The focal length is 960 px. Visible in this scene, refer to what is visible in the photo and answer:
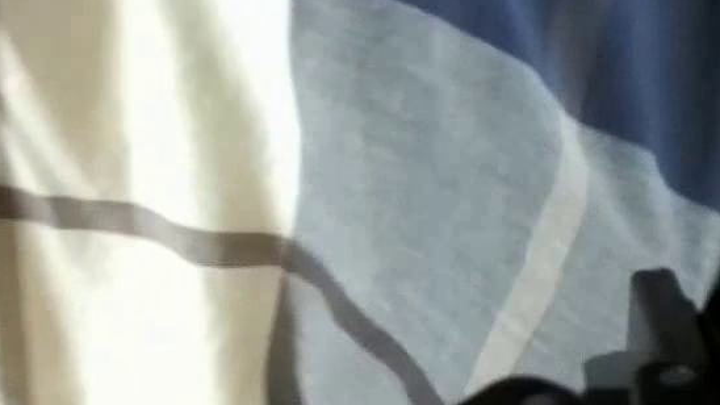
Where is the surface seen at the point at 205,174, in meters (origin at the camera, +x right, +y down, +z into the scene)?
(-0.038, -0.007, 0.250)

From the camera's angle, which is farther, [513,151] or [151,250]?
[151,250]

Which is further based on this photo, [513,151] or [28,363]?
[28,363]

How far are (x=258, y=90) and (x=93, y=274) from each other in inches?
2.72

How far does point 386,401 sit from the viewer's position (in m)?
0.26

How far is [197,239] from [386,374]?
0.06 meters

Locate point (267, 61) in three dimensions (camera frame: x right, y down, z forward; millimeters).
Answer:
(-21, -33, 236)

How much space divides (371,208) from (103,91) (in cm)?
6.9

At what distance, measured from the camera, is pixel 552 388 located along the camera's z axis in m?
0.12

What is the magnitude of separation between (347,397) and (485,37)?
11.0cm

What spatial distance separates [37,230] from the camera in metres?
0.26

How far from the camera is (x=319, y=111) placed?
0.24 m

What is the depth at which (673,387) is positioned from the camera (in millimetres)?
120

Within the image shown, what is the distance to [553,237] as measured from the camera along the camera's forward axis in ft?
0.73

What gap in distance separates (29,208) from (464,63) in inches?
4.59

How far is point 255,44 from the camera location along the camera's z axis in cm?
23.4

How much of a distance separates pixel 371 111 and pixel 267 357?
80 millimetres

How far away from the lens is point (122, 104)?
0.24 metres

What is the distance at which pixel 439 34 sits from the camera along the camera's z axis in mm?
221

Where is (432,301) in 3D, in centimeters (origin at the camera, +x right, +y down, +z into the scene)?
(1.9, 2.5, 24.6)
